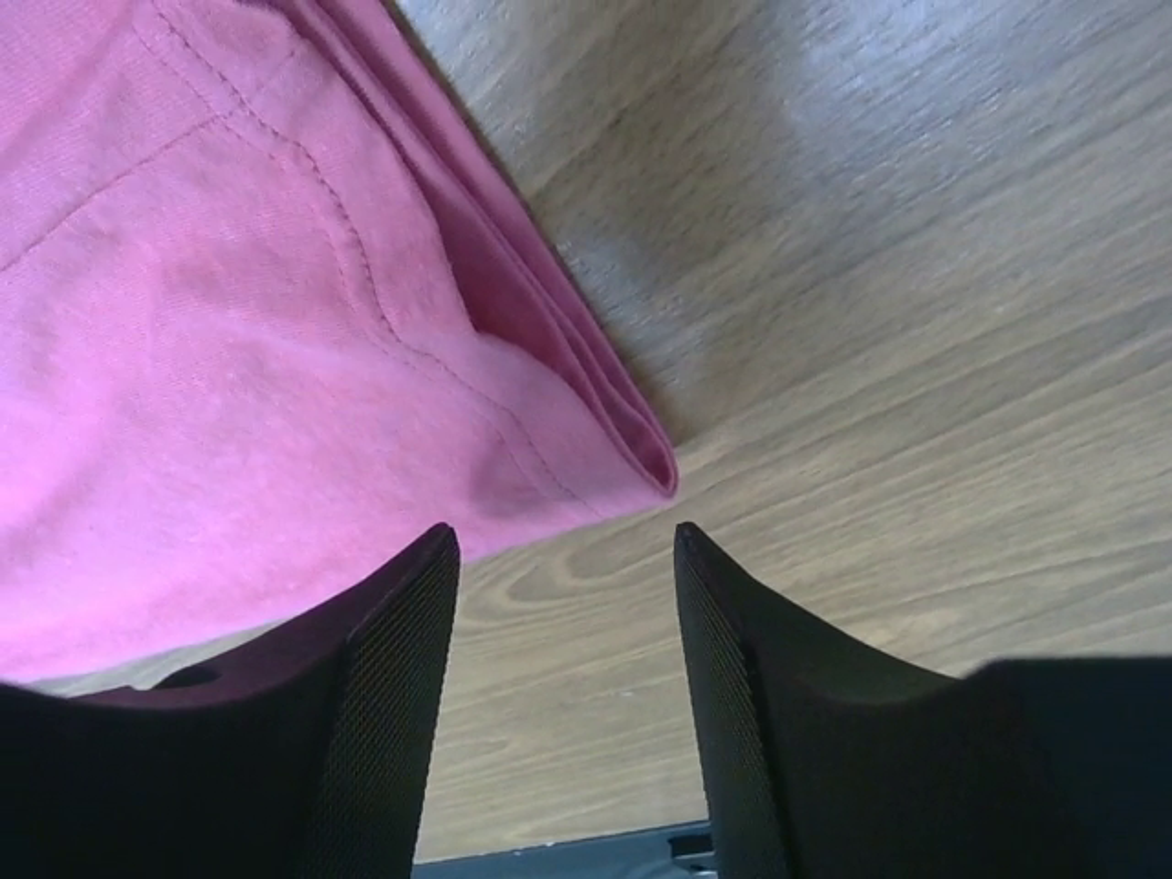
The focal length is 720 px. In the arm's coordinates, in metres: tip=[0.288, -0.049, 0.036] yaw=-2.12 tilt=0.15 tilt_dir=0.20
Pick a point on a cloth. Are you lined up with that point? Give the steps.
Cloth: pixel (299, 339)
Where the gripper would land: (571, 479)
Offset right in the picture ≈ -0.055 m
Offset up in the picture ≈ 0.033 m
Picture right, in the arm's axes = (cos(yaw), sin(yaw)) = (cos(-2.12), sin(-2.12)) = (-0.522, -0.853)
Picture up, in the arm's axes = (-sin(yaw), cos(yaw)) = (0.853, -0.522)
Move = offset right · picture right + offset up · picture up = -0.055 · (-0.522, -0.853) + 0.033 · (0.853, -0.522) = (0.057, 0.030) m
Target = tip + move = (0.288, -0.049) + (0.057, 0.030) = (0.345, -0.019) m
Distance to move = √(0.057² + 0.030²) = 0.064 m
Lined up (within 0.02 m)? 0.064 ≥ 0.02, so no
